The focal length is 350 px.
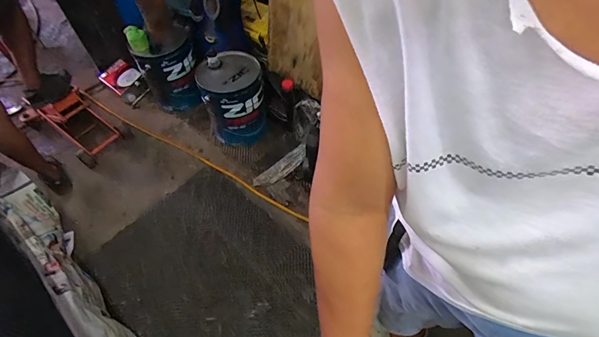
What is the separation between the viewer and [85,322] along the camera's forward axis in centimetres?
96.7

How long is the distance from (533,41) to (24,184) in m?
1.59

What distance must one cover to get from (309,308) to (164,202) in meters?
0.79

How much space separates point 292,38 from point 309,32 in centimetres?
9.3

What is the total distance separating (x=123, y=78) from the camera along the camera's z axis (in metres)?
1.99

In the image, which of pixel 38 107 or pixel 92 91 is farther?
pixel 92 91

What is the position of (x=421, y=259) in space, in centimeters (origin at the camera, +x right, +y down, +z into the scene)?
(18.3, 13.7, 52.2)

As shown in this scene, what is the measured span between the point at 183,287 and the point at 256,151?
2.353 ft

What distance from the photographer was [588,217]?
0.26 metres

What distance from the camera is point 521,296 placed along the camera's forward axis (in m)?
0.35

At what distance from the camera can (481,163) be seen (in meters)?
0.27

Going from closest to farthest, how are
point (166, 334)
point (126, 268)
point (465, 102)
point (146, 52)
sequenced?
point (465, 102)
point (166, 334)
point (126, 268)
point (146, 52)

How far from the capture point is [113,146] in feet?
5.76

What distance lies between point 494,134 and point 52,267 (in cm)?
126.8

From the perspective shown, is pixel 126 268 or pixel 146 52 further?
pixel 146 52

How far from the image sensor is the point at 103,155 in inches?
68.17

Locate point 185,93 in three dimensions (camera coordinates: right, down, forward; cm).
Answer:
(-63.2, -41.9, 194.3)

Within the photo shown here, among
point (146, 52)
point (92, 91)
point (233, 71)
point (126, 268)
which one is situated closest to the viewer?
point (126, 268)

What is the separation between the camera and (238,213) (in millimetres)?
1574

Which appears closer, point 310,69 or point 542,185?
point 542,185

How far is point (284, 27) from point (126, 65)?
1.07 meters

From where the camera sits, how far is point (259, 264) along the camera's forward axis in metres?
1.43

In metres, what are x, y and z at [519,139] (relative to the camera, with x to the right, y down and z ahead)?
(0.145, -0.019, 0.231)
